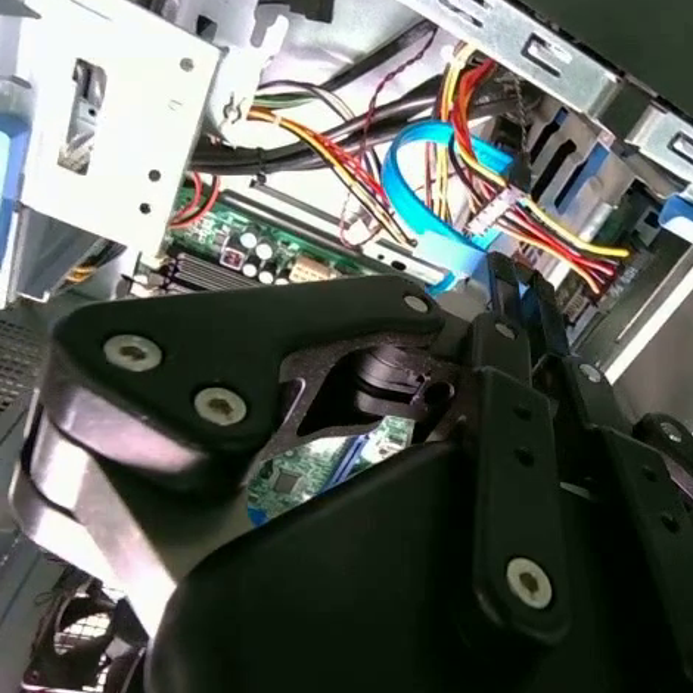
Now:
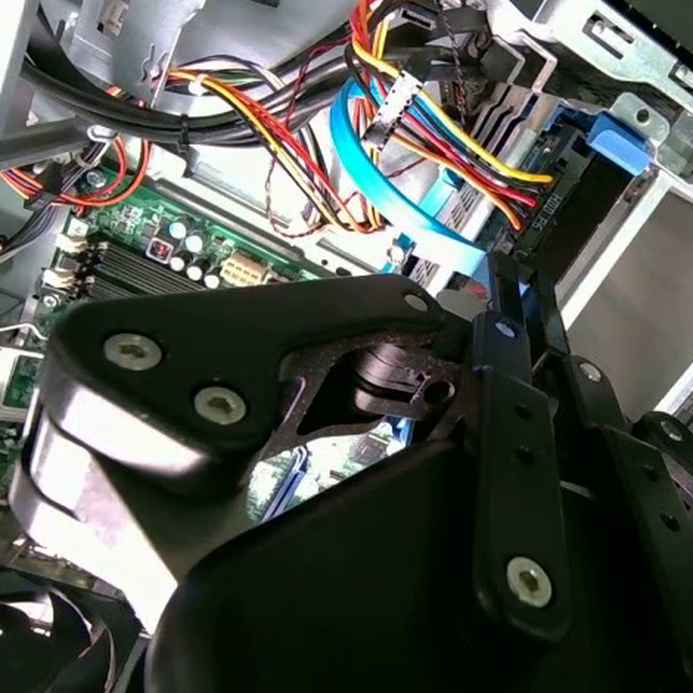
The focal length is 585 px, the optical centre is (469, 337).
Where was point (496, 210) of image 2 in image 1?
[572, 272]
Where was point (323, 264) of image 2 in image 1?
[380, 259]
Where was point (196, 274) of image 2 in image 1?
[268, 279]
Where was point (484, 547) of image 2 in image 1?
on the gripper
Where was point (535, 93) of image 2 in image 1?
[602, 145]
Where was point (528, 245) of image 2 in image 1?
[605, 306]
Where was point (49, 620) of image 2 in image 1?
hidden
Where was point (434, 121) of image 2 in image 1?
[529, 212]
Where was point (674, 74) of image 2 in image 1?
out of view
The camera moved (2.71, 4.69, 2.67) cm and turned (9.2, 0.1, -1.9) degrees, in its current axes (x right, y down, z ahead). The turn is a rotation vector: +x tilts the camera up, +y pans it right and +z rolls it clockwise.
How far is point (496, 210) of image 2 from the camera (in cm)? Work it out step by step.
Match in image 1: (572, 272)
Lens distortion: small
Without the rotation = (572, 272) rotated by (-9.2, -0.1, 1.9) degrees = (571, 370)
Parallax in y = 370 − 210 = 160 px
Pixels from centre = 370 − 337 = 33 px
Depth = (focal length × move down − pixels from centre × move ahead) / parallax = (585 × 4.69 − 33 × 2.67) / 160 = (2743.65 − 88.11) / 160 = 2655.54 / 160 = 16.6 cm
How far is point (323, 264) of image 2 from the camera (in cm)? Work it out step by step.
Match in image 1: (380, 259)
Lens distortion: small
Without the rotation = (380, 259) rotated by (-9.2, -0.1, 1.9) degrees = (381, 350)
Parallax in y = 350 − 264 = 86 px
Pixels from centre = 350 − 337 = 13 px
Depth = (focal length × move down − pixels from centre × move ahead) / parallax = (585 × 4.69 − 13 × 2.67) / 86 = (2743.65 − 34.71) / 86 = 2708.94 / 86 = 31.5 cm
